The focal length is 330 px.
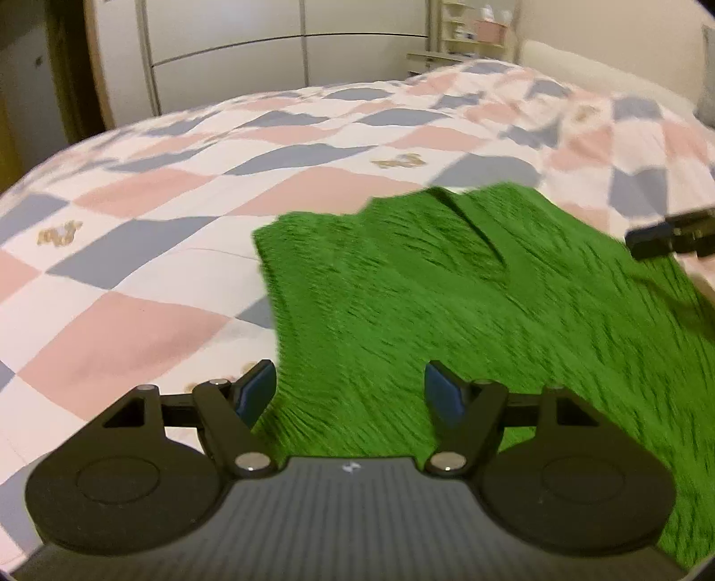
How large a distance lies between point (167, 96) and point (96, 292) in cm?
176.8

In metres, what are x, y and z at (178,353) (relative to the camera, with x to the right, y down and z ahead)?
(-0.124, 0.048, 0.215)

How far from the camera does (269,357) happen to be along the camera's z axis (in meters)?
0.214

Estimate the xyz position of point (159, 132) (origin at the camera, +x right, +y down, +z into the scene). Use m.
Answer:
(-0.478, -0.384, 0.669)

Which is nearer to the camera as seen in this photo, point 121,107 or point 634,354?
point 634,354

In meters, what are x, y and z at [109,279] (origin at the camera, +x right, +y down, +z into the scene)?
(-0.238, -0.006, 0.267)

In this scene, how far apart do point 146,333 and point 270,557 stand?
0.240 m

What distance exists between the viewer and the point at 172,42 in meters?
1.243

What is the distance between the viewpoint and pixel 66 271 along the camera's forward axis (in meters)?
0.274

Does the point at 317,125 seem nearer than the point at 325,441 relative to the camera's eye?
No

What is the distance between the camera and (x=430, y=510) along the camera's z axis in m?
0.047

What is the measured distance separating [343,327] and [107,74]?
202.2 centimetres

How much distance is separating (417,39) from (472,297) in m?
2.221

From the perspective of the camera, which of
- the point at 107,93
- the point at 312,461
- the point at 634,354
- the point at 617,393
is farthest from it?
the point at 107,93

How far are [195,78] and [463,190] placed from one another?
1.778m

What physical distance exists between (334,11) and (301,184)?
5.959 feet

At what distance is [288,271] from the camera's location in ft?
0.793

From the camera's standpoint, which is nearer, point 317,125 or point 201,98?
point 317,125

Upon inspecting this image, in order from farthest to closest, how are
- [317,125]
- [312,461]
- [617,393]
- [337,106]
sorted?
[337,106] > [317,125] > [617,393] > [312,461]

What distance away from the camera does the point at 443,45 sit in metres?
1.640

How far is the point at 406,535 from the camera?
0.042m

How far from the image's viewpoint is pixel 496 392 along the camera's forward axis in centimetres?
9.1

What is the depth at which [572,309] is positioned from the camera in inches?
8.46
